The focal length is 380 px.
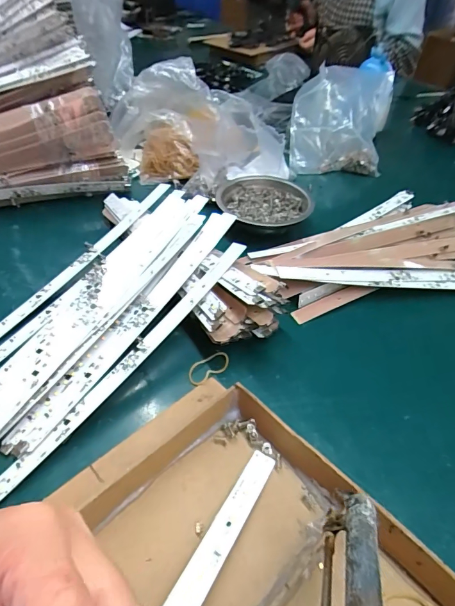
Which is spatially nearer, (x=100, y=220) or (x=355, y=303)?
(x=355, y=303)

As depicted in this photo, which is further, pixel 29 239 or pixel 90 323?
pixel 29 239

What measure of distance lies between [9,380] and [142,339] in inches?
4.29

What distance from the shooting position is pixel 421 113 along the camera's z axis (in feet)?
2.61

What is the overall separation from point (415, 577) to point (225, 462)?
0.14 m

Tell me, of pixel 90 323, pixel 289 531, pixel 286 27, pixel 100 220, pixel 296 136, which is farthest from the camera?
pixel 286 27

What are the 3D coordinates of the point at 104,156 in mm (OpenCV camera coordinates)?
(-172, -204, 534)

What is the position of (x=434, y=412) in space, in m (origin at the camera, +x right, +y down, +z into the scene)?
(0.178, 0.095, 0.330)

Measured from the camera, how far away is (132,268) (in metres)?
0.39

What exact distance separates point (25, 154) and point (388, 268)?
0.47 m

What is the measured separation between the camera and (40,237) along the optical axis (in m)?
0.49

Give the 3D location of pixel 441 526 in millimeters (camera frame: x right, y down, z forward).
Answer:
(147, 154, 263)

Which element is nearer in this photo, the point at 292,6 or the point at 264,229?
the point at 264,229

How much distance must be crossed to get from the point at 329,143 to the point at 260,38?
0.71 metres

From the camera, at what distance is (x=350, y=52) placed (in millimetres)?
792

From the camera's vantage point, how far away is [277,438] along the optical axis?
285 mm

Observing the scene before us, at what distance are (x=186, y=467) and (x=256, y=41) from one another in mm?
1221

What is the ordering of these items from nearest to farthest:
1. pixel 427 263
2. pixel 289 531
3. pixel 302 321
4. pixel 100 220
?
1. pixel 289 531
2. pixel 302 321
3. pixel 427 263
4. pixel 100 220

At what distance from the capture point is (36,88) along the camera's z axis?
46.8 centimetres

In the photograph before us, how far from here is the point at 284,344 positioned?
14.84 inches

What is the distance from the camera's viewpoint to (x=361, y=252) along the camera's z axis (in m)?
0.44

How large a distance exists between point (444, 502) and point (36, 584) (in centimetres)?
27.1

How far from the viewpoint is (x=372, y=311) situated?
40.7cm
